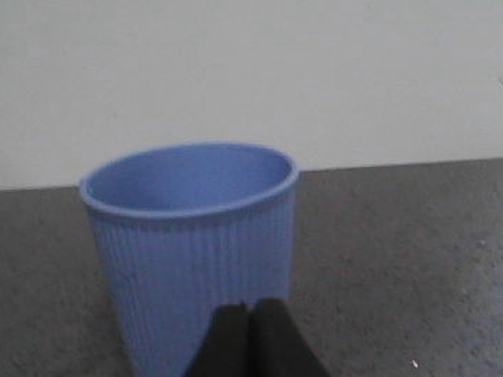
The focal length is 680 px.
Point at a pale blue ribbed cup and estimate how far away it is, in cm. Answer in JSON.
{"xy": [192, 219], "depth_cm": 22.4}
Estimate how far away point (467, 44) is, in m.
0.544
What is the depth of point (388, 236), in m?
0.449
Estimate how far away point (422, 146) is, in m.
0.573
